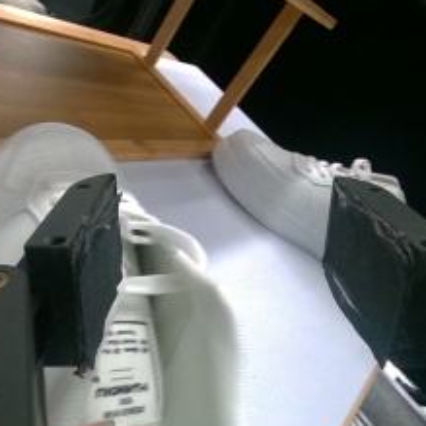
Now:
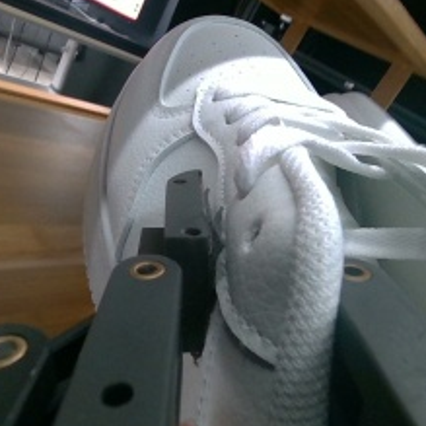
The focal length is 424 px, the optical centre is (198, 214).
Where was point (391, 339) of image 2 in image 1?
on the gripper
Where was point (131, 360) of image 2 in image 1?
on the gripper
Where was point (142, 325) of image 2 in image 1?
on the gripper
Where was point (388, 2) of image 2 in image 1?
out of view
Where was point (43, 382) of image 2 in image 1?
on the gripper
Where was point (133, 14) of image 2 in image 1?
out of view
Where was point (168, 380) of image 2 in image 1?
on the gripper
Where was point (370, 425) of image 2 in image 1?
on the gripper
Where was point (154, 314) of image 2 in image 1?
on the gripper
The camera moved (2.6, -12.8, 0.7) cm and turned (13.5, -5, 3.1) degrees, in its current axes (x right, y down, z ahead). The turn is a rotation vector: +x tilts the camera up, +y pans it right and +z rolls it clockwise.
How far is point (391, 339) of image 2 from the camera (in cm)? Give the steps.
Match in image 1: it moves with the camera, so can't triangulate
Estimated depth ≈ 6.0 cm
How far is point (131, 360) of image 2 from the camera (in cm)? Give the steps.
Match in image 1: it moves with the camera, so can't triangulate
Estimated depth ≈ 5.6 cm
